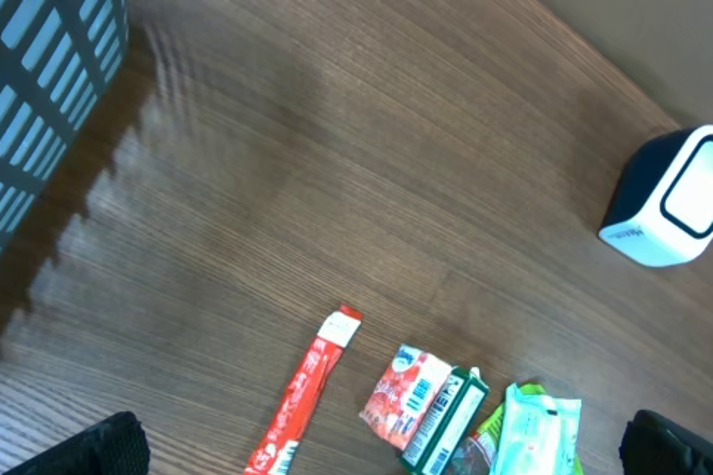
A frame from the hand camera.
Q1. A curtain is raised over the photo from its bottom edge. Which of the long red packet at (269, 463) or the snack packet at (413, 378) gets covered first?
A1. the long red packet

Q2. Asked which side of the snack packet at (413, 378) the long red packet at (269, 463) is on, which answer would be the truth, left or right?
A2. left

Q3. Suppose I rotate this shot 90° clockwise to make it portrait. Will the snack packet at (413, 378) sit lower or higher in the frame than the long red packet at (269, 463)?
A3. lower

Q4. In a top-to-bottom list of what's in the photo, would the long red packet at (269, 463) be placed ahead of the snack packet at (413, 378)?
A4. no

